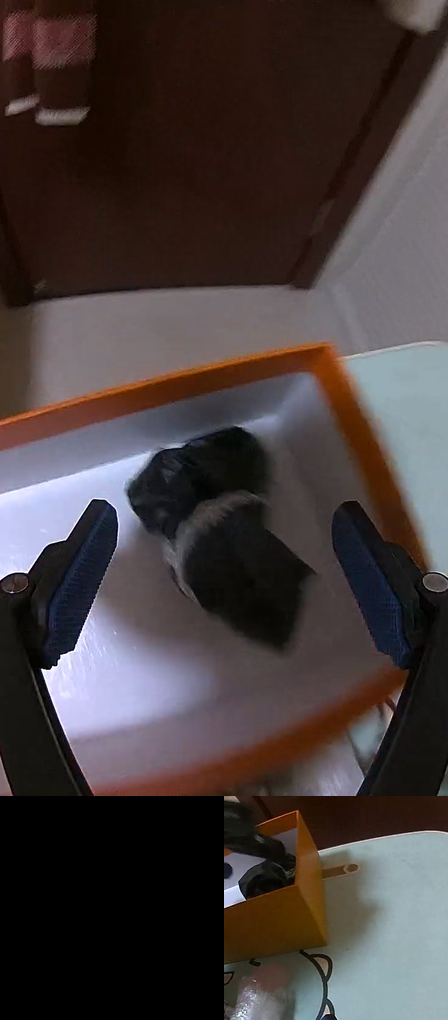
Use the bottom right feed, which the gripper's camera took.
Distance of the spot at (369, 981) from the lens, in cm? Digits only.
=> 15
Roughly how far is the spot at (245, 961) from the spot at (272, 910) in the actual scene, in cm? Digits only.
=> 8
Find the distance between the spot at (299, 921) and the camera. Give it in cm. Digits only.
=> 17
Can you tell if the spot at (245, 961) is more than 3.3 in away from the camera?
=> Yes.
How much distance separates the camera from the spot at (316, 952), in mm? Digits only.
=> 187
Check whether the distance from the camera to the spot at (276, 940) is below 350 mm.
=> Yes.
